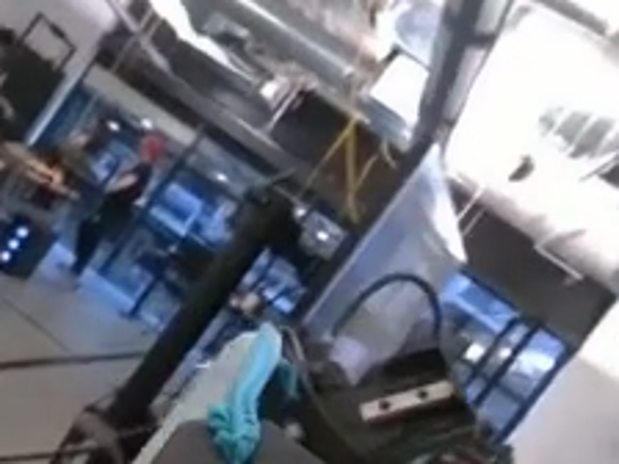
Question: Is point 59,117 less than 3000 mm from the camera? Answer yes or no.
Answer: No.

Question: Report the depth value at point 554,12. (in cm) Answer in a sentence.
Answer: Along the camera's viewing axis, point 554,12 is 472.4 cm out.

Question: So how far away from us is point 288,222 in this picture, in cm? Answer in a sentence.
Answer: Point 288,222 has a depth from the camera of 131.1 cm.

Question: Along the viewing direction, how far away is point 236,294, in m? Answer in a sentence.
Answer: The estimated depth of point 236,294 from the camera is 1.368 m.

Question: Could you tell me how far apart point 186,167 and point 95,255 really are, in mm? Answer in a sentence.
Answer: The distance of point 186,167 from point 95,255 is about 788 mm.

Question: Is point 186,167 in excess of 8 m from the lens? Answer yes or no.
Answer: No.

